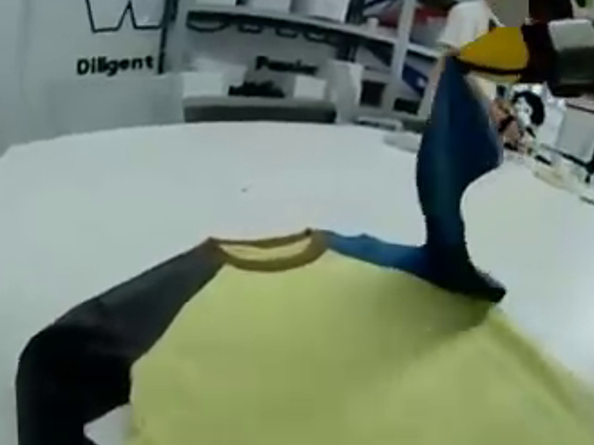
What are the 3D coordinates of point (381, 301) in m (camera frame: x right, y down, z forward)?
(0.078, 0.072, 0.344)

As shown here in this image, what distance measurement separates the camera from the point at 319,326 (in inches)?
11.86

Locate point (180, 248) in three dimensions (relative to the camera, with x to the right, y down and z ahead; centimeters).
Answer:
(-12.3, 2.4, 39.4)

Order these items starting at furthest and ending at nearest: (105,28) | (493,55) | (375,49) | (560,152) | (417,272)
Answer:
(375,49)
(105,28)
(560,152)
(417,272)
(493,55)

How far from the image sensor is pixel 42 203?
48.4 centimetres

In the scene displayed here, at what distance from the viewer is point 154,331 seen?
26.4 centimetres

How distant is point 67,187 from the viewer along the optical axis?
0.548 m

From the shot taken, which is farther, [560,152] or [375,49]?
[375,49]

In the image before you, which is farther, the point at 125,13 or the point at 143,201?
the point at 125,13

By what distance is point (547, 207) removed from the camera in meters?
0.849

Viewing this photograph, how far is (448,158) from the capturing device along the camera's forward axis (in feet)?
0.935

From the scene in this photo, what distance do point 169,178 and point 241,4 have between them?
6.460ft

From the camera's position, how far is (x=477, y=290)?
37.4cm

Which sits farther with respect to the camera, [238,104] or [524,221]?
[238,104]

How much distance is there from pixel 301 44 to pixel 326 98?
74.8 cm

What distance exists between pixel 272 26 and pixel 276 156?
2335 millimetres

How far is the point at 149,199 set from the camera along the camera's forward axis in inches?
20.22

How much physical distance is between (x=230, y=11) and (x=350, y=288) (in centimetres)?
206.2

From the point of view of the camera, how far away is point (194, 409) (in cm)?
20.9

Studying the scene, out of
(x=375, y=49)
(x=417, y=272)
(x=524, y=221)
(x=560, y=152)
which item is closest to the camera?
(x=417, y=272)

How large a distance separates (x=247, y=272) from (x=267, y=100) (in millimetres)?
2031

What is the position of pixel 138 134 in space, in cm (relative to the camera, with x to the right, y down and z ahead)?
(-40.1, -23.8, 91.0)

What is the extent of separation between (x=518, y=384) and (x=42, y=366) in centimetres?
35.5
